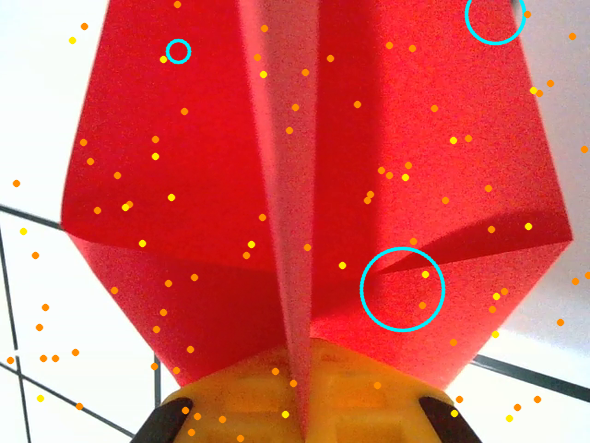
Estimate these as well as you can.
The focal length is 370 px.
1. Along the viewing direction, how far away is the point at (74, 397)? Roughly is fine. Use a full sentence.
The point at (74, 397) has a depth from the camera of 7 inches.
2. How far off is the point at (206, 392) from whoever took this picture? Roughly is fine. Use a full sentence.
The distance from the camera to the point at (206, 392) is 3 inches.
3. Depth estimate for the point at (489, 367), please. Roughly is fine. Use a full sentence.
The camera is separated from the point at (489, 367) by 4 inches.
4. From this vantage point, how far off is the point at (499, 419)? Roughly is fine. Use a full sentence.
The camera's distance to the point at (499, 419) comes out to 4 inches.
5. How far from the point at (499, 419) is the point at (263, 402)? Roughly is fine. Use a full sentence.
The segment joining the point at (263, 402) and the point at (499, 419) has a length of 3 inches.
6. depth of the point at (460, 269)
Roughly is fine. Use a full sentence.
The z-distance from the camera to the point at (460, 269) is 3 inches.
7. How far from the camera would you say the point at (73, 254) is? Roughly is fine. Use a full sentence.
From the viewpoint of this photo, the point at (73, 254) is 6 inches away.
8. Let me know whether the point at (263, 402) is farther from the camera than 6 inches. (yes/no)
No.
